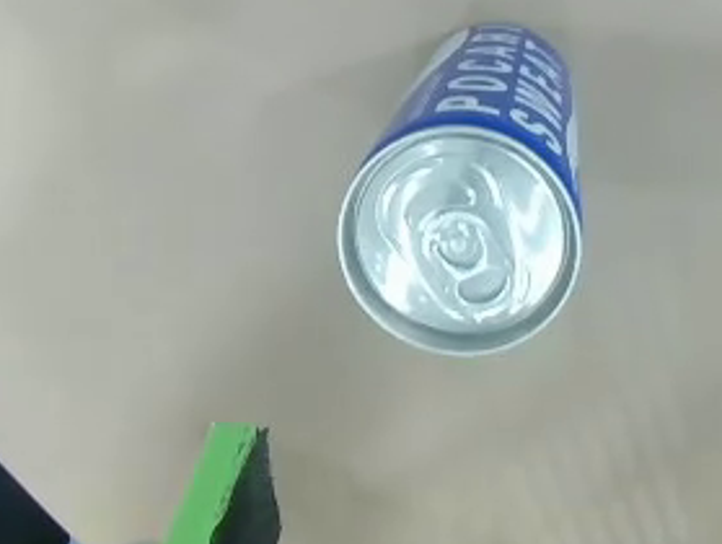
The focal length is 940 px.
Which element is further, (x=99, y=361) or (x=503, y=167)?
(x=99, y=361)

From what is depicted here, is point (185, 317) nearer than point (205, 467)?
No

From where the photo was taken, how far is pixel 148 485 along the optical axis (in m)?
0.42

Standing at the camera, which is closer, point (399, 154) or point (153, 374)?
point (399, 154)

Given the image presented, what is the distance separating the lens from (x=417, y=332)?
0.21 metres

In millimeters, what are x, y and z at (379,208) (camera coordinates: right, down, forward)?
(4, -13, 199)

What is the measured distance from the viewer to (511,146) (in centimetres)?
19.1

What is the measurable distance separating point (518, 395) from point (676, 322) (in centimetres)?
6.7

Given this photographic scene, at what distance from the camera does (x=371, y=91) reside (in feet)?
1.05

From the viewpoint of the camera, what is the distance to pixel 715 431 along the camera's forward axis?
35.0 centimetres

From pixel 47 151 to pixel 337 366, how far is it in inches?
5.58

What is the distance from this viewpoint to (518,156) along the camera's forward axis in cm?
19.1

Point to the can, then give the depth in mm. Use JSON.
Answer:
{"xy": [461, 234], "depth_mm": 199}

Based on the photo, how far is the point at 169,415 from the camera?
396mm

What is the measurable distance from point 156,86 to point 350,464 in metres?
0.17

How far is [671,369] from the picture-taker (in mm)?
342

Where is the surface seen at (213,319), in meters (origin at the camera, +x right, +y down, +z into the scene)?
(-0.059, 0.019, 0.372)

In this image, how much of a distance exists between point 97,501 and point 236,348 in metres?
0.12
